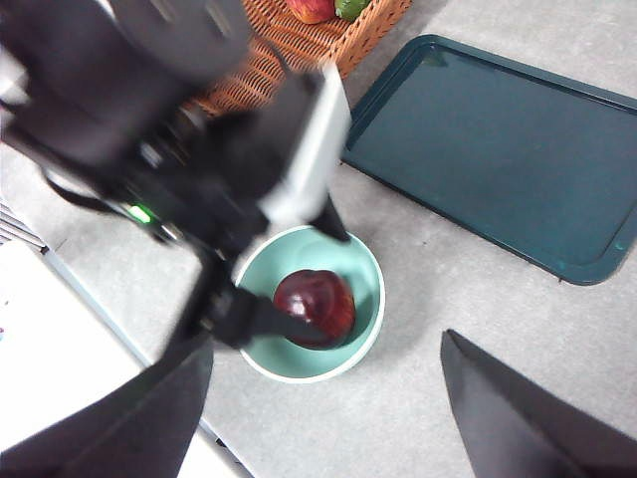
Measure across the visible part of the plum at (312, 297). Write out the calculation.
Physical size ≈ 5.7 cm
Edges: (300, 271), (333, 340)
Size in pixels = √((333 - 300)² + (340 - 271)²) = 76 px
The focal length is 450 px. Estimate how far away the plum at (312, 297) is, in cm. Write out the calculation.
Depth = focal length · physical size / size in pixels = 450 · 5.7 / 76 = 33.8 cm
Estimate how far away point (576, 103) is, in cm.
38.4
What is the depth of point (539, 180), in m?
0.36
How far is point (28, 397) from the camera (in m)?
0.43
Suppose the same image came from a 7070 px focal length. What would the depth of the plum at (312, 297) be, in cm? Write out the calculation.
Depth = focal length · physical size / size in pixels = 7070 · 5.7 / 76 = 530.2 cm
